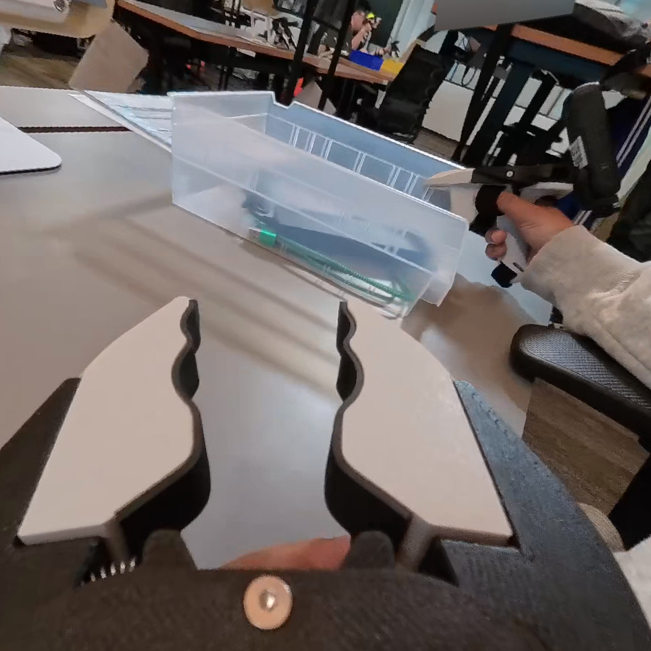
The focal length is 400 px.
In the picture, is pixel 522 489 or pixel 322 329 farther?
pixel 322 329

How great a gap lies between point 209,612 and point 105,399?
50 millimetres

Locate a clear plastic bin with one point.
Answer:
(314, 181)

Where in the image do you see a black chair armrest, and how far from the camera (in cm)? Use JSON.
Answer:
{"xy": [604, 389], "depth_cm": 34.2}

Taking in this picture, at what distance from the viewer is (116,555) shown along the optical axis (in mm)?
60

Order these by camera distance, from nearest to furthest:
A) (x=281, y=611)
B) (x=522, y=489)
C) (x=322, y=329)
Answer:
(x=281, y=611) < (x=522, y=489) < (x=322, y=329)

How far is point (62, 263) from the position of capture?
0.27 meters

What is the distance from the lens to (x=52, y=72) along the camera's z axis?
314.2 cm

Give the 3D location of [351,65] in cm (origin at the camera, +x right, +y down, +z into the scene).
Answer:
(19.8, -224.2, 354.2)

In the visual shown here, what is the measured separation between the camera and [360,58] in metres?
4.01

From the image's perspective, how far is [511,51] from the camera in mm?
1482

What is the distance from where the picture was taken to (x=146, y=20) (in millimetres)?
2191

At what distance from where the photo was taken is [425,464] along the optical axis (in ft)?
0.25

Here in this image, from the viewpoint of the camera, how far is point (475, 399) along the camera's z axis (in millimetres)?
92

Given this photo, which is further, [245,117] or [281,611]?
[245,117]

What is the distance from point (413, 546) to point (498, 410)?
0.905 feet

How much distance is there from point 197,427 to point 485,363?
330mm

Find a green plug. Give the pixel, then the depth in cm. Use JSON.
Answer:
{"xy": [266, 237], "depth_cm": 38.6}

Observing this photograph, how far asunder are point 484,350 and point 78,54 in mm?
5131

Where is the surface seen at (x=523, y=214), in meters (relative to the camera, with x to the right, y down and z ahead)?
(0.202, -0.116, 0.452)
